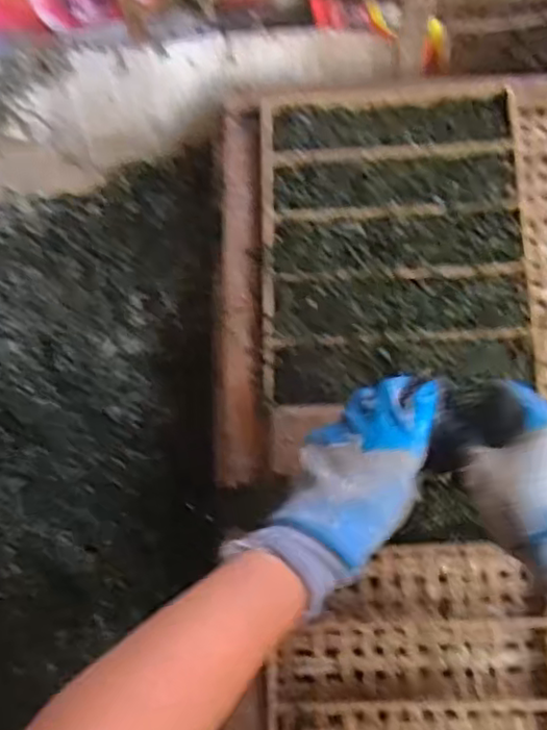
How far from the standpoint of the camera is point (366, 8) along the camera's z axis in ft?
2.416

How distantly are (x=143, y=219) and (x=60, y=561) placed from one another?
1.281ft

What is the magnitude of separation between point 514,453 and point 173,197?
507 mm

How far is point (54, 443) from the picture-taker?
0.648 m

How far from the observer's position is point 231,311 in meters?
0.631

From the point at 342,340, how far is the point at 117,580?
28.6 centimetres

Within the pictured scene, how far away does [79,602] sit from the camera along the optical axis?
57.2 centimetres

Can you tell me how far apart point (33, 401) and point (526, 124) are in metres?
0.536

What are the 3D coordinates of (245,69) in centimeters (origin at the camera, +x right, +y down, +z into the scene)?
(-2.7, -29.3, 73.3)

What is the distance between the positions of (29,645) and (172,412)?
252 mm

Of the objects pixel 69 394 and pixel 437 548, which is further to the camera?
pixel 69 394

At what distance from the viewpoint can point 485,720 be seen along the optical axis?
1.699ft

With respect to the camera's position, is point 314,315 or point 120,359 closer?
point 314,315

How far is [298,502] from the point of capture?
17.55 inches

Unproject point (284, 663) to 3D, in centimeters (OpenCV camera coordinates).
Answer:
(0.9, 24.2, 54.5)

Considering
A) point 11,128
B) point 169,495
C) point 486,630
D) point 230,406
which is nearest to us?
point 486,630

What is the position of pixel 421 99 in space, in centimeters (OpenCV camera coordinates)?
(13.9, -24.5, 67.0)

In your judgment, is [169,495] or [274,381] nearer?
[274,381]

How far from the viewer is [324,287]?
0.621 m

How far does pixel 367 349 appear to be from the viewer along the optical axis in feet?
1.958

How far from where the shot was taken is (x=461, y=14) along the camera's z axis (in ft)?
2.587

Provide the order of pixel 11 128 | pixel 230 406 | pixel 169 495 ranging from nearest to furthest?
pixel 230 406, pixel 169 495, pixel 11 128

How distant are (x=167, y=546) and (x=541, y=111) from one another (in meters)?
0.544
